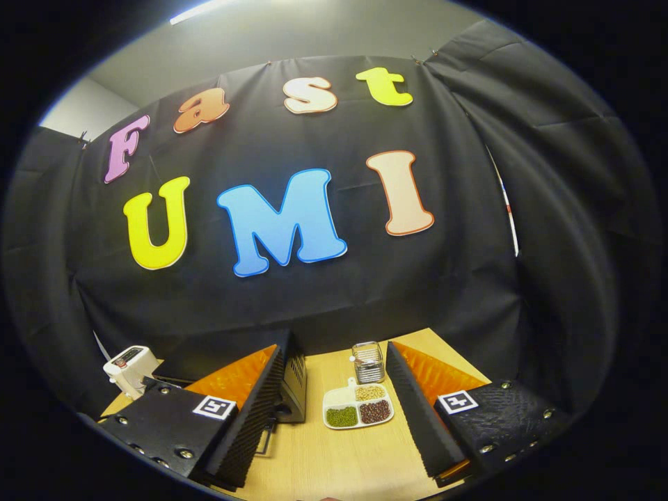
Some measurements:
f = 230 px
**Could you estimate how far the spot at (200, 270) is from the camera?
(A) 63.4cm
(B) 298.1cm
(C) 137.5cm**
(A) 63.4cm

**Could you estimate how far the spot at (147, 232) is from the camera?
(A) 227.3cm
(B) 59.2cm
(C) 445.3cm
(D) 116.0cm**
(B) 59.2cm

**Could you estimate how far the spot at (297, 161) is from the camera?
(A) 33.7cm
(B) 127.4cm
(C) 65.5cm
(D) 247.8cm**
(C) 65.5cm

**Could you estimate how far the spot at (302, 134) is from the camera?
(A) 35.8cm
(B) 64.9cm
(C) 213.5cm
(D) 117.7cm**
(B) 64.9cm

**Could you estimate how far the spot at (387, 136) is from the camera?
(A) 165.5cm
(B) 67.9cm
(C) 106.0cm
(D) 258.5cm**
(B) 67.9cm

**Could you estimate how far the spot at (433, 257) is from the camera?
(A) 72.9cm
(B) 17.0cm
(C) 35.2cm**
(A) 72.9cm

